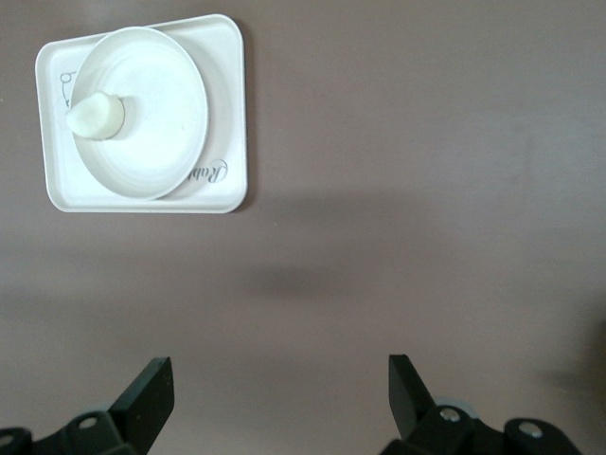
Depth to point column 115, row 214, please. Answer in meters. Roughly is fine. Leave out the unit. 0.49
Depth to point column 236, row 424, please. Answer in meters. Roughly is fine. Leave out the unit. 0.47
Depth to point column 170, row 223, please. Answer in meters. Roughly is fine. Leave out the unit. 0.46
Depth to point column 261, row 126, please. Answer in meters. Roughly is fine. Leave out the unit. 0.41
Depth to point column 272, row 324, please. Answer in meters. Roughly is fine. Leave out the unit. 0.44
